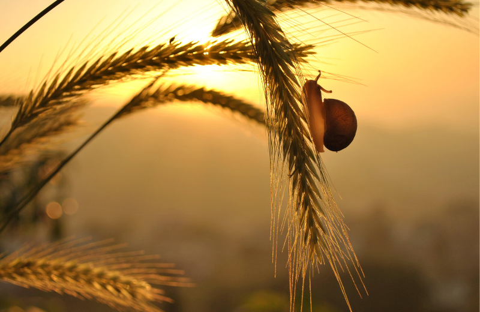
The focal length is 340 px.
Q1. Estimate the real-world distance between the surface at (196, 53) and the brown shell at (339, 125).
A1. 0.051 meters.

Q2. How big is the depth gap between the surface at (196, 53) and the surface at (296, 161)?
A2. 0.025 meters.

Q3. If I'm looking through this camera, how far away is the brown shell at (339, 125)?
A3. 0.094 meters.

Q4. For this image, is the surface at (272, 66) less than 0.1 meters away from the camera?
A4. Yes.

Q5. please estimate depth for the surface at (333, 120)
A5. 0.094 meters.

